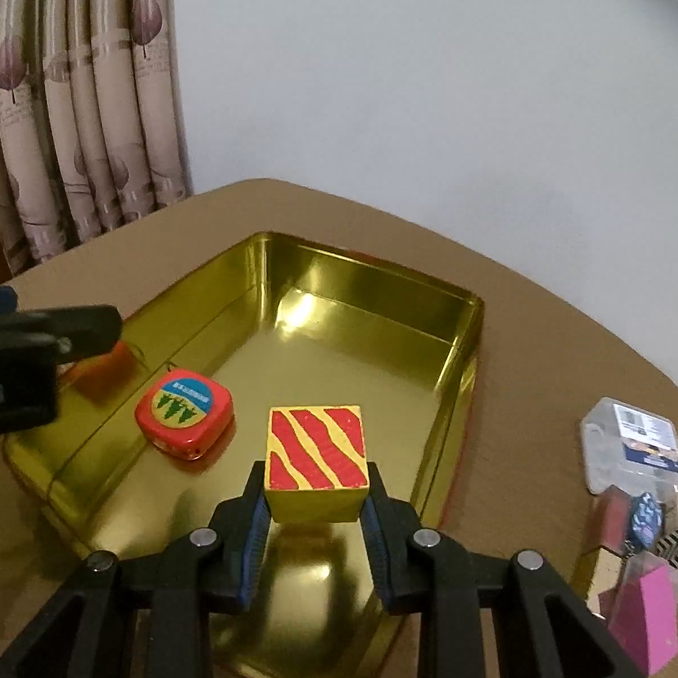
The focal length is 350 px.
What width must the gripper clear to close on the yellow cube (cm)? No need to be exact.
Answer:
3
